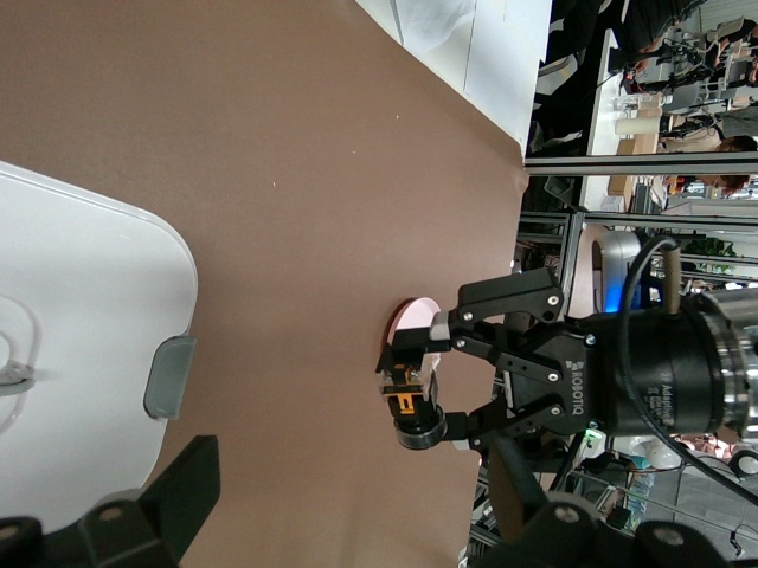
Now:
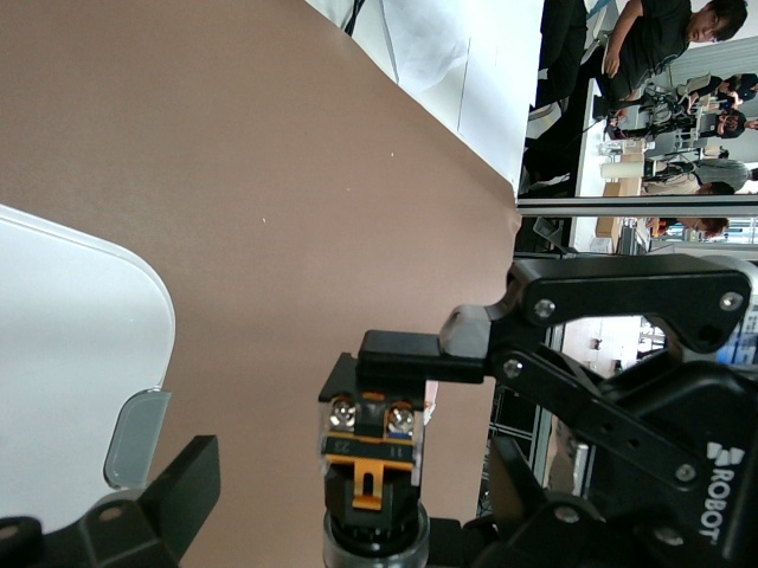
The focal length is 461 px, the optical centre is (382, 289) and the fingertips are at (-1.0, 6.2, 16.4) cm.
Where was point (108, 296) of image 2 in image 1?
[138, 254]
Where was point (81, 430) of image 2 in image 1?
[121, 371]
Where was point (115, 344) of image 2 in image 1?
[147, 297]
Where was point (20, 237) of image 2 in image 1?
[59, 203]
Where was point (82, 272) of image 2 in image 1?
[115, 234]
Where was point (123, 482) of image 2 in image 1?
[161, 412]
